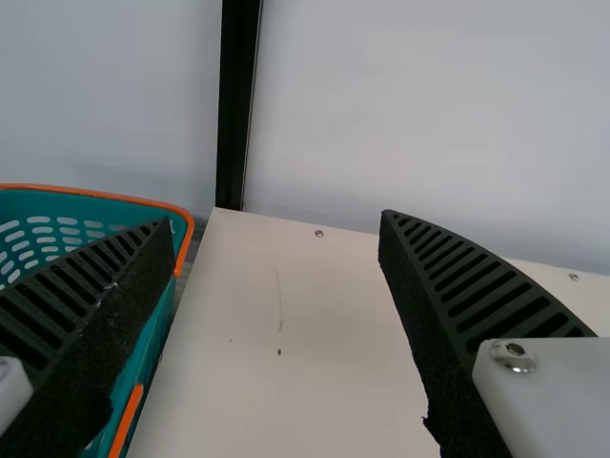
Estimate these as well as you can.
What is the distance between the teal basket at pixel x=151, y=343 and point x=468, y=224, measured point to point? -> 53.4 cm.
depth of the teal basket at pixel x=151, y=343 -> 35.3 cm.
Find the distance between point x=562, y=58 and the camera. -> 46.6 cm.
